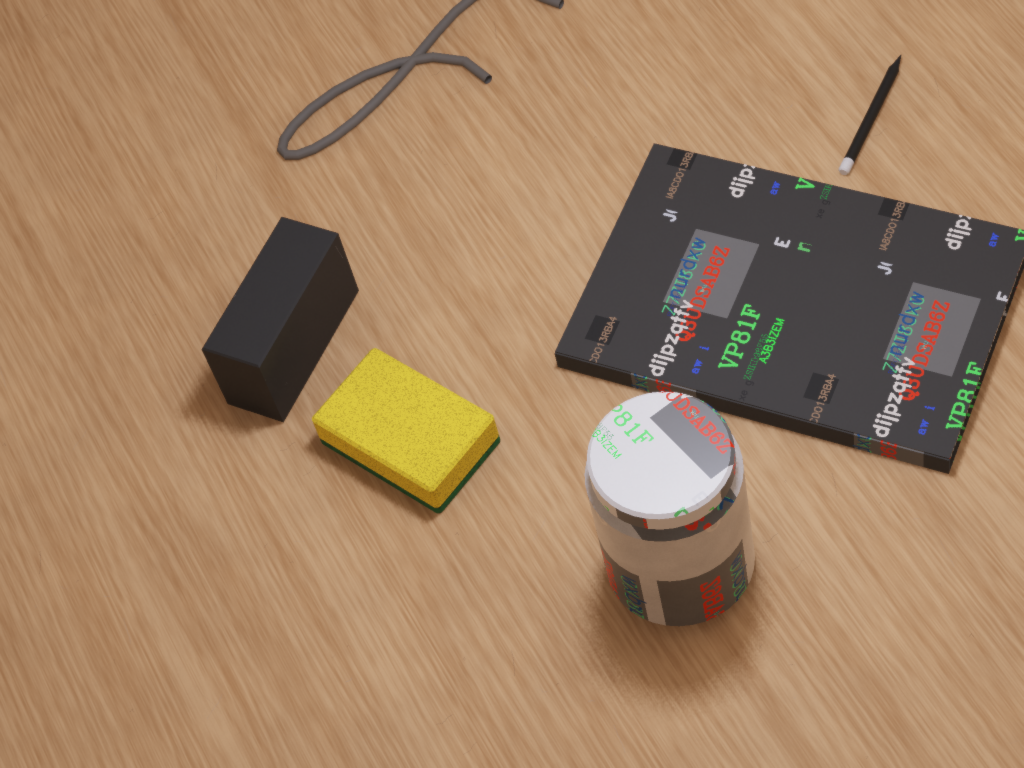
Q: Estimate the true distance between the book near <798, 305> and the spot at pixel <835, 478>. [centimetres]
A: 11 centimetres.
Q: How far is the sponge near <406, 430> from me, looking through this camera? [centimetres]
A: 134 centimetres.
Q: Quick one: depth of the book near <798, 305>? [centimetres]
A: 136 centimetres.
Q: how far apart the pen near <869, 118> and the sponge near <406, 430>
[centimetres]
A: 37 centimetres.
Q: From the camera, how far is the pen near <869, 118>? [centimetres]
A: 144 centimetres.
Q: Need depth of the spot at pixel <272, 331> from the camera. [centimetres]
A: 135 centimetres.
